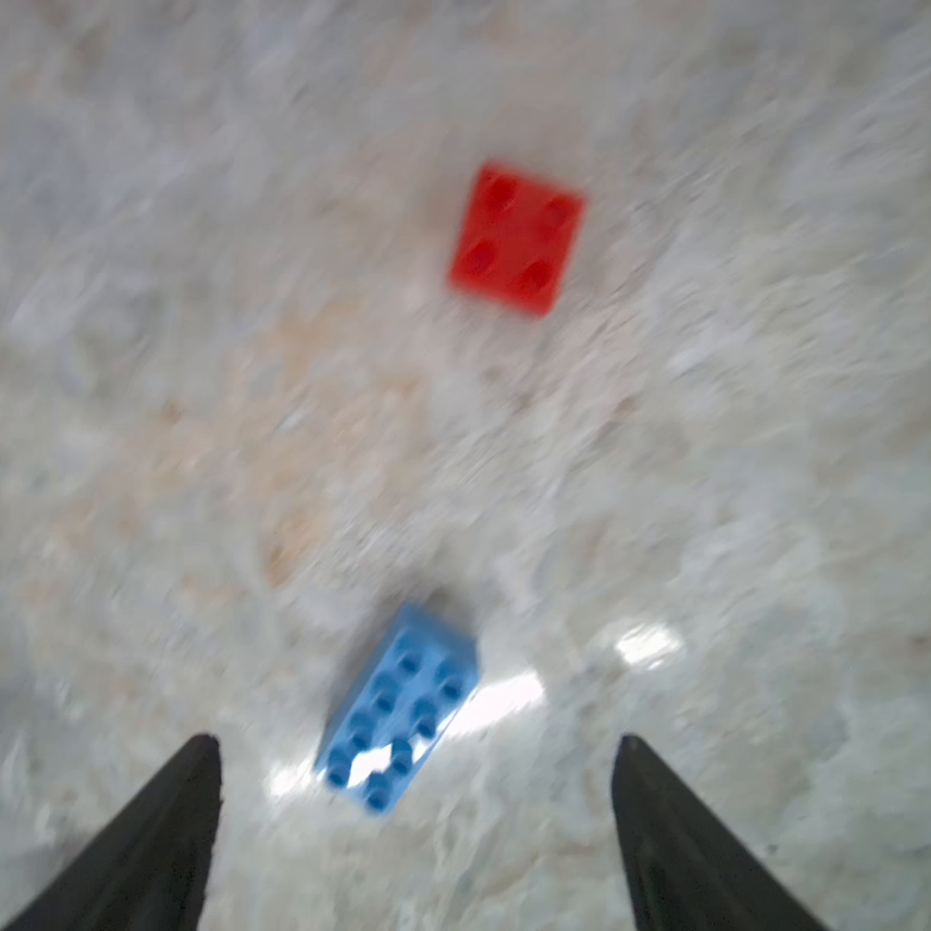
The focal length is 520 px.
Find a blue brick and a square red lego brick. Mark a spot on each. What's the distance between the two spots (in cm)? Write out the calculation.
Blue brick: pixel (418, 680), depth ~ 17.7 cm
Square red lego brick: pixel (521, 224), depth ~ 15.2 cm
Gap in the image plane ~ 13.7 cm
Depth gap = 17.7 - 15.2 = 2.5 cm
Total distance = sqrt(gap in the image plane**2 + depth gap**2) = sqrt(13.7**2 + 2.5**2) = 13.9 cm
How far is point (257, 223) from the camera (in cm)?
17.2
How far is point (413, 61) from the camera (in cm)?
16.0
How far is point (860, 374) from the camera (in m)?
0.17
